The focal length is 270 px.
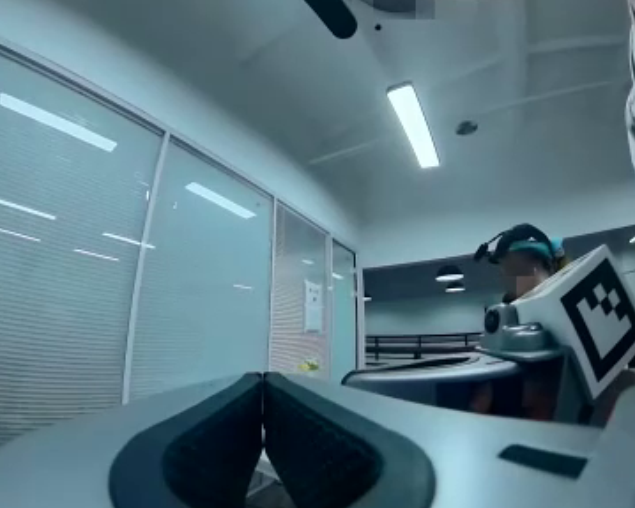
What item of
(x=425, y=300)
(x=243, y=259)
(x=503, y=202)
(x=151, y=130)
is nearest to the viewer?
(x=151, y=130)

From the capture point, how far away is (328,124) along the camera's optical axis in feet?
9.887

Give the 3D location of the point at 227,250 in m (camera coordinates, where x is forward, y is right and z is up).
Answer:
(1.712, -0.599, 0.023)

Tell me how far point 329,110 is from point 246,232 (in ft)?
6.027

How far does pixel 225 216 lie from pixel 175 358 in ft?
3.177

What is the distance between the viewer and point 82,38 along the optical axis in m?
0.850

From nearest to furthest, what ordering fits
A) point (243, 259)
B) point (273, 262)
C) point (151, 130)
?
point (151, 130) → point (243, 259) → point (273, 262)

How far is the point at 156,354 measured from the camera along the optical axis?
116.4 cm

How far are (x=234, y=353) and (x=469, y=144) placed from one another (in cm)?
393.8

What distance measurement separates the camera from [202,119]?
1.643m

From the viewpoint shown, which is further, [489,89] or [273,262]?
[489,89]

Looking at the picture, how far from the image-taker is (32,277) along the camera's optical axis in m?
0.694

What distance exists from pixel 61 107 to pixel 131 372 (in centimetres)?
135.7

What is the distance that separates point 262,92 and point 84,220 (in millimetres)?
2122

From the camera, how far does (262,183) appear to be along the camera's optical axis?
214.1 cm

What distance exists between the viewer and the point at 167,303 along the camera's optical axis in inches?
49.73

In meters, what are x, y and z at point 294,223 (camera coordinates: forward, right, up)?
(2.551, -0.216, 0.289)

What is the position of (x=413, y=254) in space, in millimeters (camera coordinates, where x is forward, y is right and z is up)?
(3798, 1354, -2)

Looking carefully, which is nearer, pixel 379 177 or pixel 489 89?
pixel 489 89

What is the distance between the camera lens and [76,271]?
86.7cm

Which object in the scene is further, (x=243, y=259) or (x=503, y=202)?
(x=503, y=202)

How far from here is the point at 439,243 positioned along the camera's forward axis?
3677 mm

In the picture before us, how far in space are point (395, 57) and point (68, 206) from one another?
299.0 centimetres
